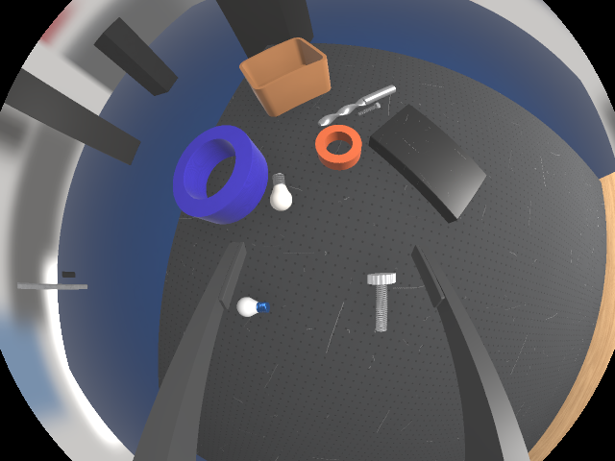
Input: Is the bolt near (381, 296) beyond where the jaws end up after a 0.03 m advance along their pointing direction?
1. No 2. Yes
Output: 2.
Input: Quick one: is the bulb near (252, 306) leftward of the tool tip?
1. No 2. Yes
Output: 2.
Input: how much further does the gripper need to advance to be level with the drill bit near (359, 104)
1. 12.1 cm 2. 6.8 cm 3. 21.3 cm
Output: 3.
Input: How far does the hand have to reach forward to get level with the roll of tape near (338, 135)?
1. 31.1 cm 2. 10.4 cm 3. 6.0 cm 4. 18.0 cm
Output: 4.
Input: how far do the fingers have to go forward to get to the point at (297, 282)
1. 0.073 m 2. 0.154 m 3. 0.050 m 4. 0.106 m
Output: 1.
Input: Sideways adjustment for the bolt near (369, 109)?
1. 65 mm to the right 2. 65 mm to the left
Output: 1.
